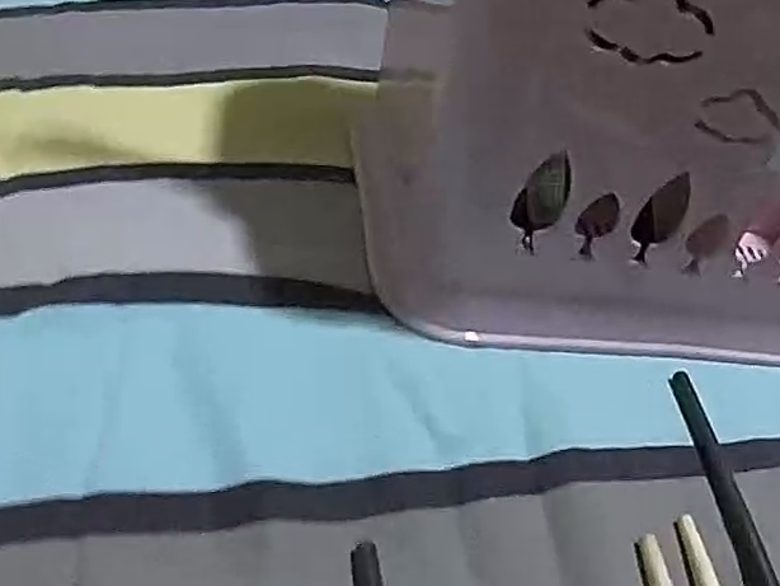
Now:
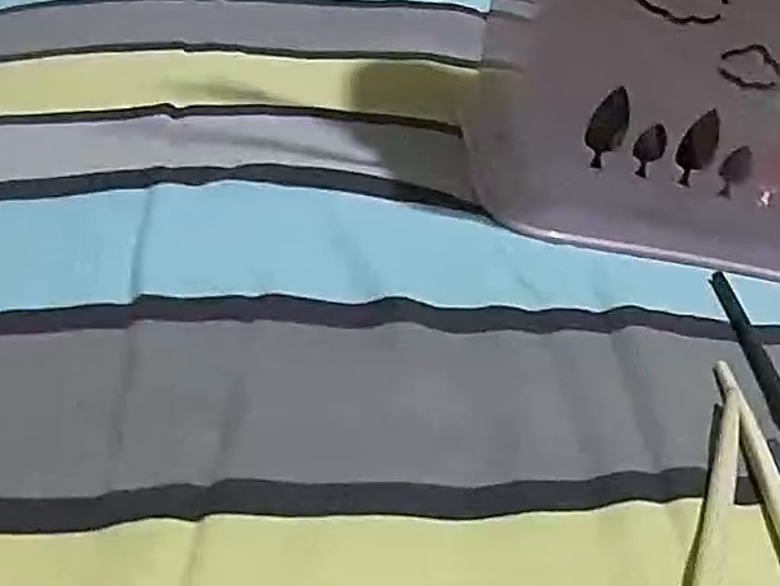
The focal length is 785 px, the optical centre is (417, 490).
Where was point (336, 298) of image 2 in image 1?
[185, 485]
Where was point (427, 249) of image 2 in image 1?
[304, 387]
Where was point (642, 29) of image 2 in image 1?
[595, 73]
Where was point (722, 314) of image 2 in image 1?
[685, 437]
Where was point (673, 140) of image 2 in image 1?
[629, 211]
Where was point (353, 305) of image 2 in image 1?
[208, 495]
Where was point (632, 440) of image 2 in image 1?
out of view
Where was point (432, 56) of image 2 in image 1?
[323, 68]
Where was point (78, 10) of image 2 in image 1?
out of view
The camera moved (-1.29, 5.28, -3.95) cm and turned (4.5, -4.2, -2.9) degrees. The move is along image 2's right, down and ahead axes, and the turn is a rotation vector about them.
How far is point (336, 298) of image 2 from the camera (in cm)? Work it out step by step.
Match in image 1: (185, 485)
Lens distortion: small
Corrected for the turn = (185, 485) rotated by (-4.5, 4.2, 2.9) degrees = (245, 536)
Disparity in y = 536 − 298 = 238 px
Pixels from centre = 536 − 490 = 46 px
Depth = (focal length × move down − pixels from centre × move ahead) ÷ disparity = (785 × 5.28 − 46 × (-3.95)) ÷ 238 = (4144.8 − (-181.7)) ÷ 238 = 4326.5 ÷ 238 = 18.2 cm
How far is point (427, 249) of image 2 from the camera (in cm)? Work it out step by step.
Match in image 1: (304, 387)
Lens distortion: too large to triangulate
Depth ≈ 19.5 cm
